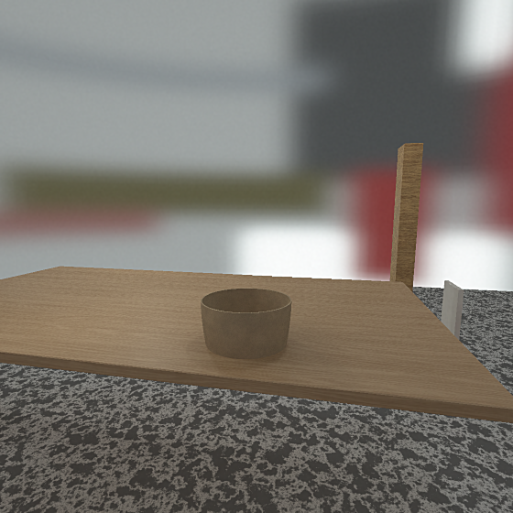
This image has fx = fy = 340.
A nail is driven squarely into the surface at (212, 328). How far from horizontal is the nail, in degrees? 5
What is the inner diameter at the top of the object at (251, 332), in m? 0.23
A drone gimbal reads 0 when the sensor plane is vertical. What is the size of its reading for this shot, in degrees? 9
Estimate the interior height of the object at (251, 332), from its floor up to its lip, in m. 0.11
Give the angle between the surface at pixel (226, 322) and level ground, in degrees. 87
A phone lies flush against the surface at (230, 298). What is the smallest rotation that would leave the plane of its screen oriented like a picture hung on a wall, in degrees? 3
